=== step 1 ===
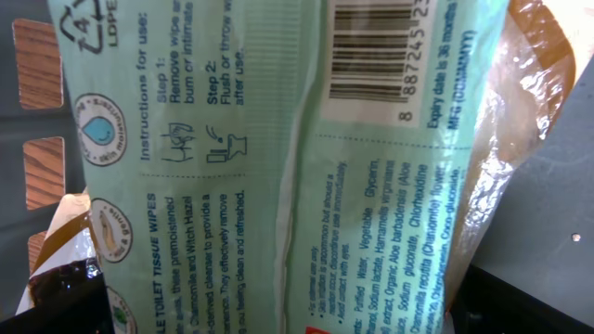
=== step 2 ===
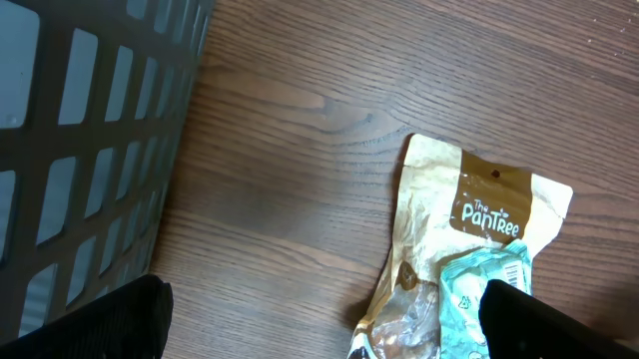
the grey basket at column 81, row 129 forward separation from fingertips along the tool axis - 3.4 cm
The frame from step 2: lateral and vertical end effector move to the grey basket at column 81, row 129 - left 8.1 cm / up 4.0 cm
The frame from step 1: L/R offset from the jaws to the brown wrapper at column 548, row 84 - right 5.4 cm
